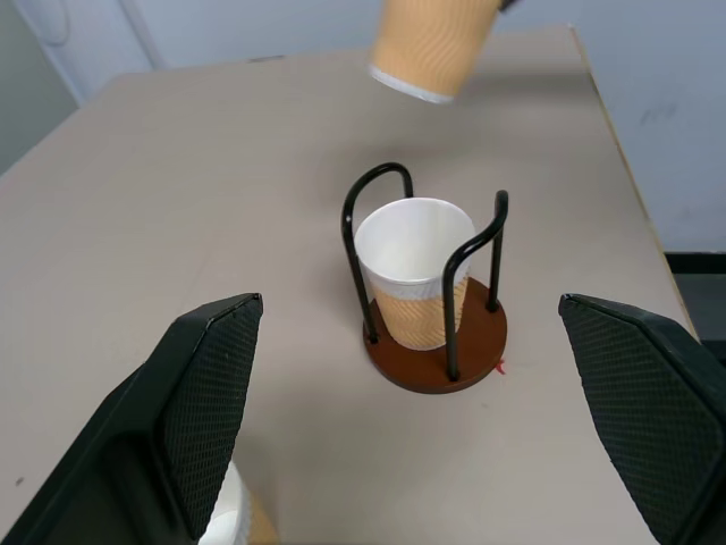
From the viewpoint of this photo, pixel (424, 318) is 269 millimetres away.
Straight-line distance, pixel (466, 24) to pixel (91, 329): 373 millimetres.
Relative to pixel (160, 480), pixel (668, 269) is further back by 274 millimetres.
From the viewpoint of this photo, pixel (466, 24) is 245 millimetres away.
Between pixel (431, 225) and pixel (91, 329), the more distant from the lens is pixel (91, 329).
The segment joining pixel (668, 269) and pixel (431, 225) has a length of 195 millimetres.
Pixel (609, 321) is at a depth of 84 millimetres.
